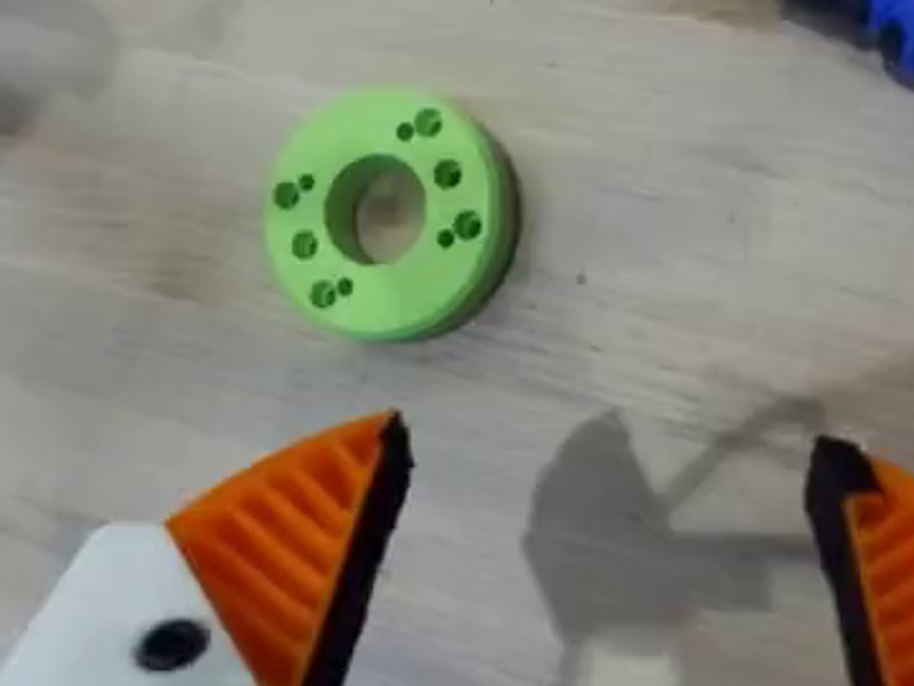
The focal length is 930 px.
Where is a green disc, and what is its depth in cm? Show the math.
Location: (382, 133)
Opposite edges: (389, 90), (389, 339)
Size in the image = 339 − 90 = 249 px
Actual size ≈ 8.5 cm
Distance from the camera = focal length × actual size ÷ size in the image = 930 × 8.5 ÷ 249 = 31.7 cm
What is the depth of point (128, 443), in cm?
36.0
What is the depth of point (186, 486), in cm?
35.4
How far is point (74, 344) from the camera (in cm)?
36.8
